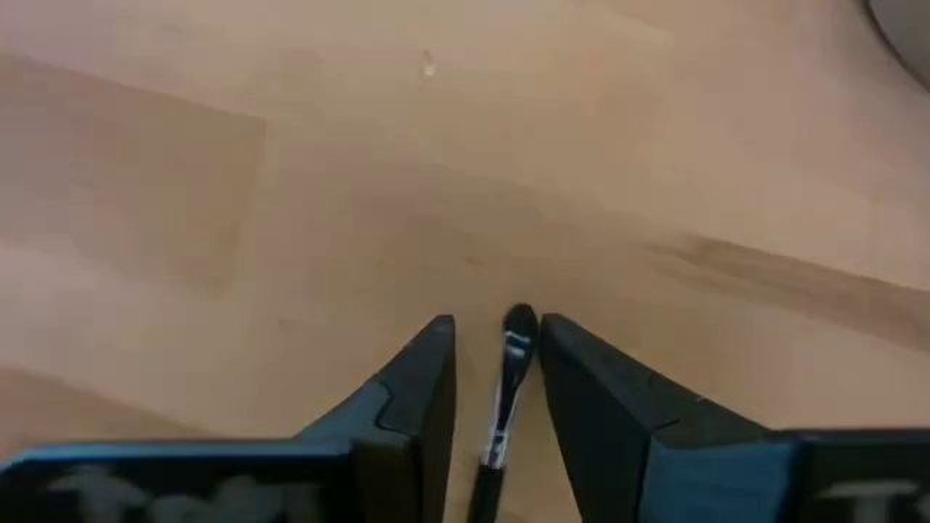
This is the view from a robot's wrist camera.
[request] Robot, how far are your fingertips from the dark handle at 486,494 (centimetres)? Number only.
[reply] 4.0
